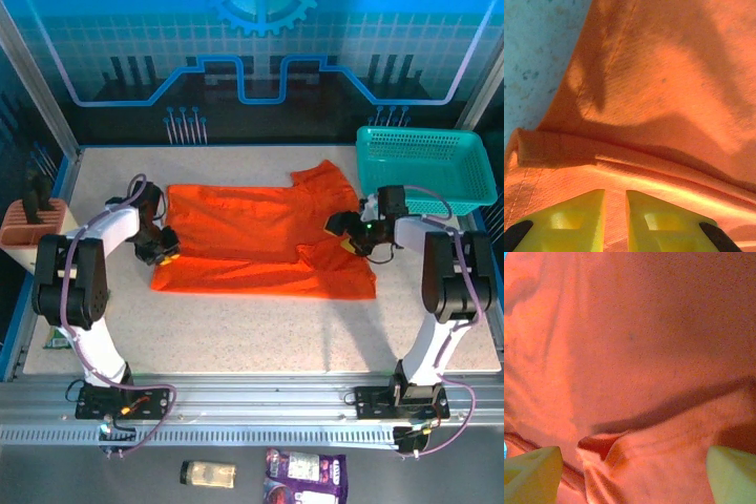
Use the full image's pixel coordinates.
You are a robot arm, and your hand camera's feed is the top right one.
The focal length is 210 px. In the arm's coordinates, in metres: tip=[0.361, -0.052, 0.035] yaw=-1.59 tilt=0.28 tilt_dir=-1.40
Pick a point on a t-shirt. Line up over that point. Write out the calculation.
T-shirt: pixel (681, 63)
Spot straight below the gripper: (606, 177)
Error right in the image ≈ 0.038 m
Error up in the image ≈ 0.057 m
Image right, in the arm's axes = (cos(yaw), sin(yaw)) = (cos(-1.59), sin(-1.59)) = (-0.019, -1.000)
Image up, in the arm's axes = (-sin(yaw), cos(yaw)) = (1.000, -0.019)
Move = error right · image right + error up · image up = 0.038 · (-0.019, -1.000) + 0.057 · (1.000, -0.019) = (0.056, -0.039) m
Goal = tip + move = (0.361, -0.052) + (0.056, -0.039) = (0.417, -0.091) m
Distance to move = √(0.056² + (-0.039)²) = 0.068 m
Lined up before the move (within 0.02 m)? 0.068 ≥ 0.02, so no
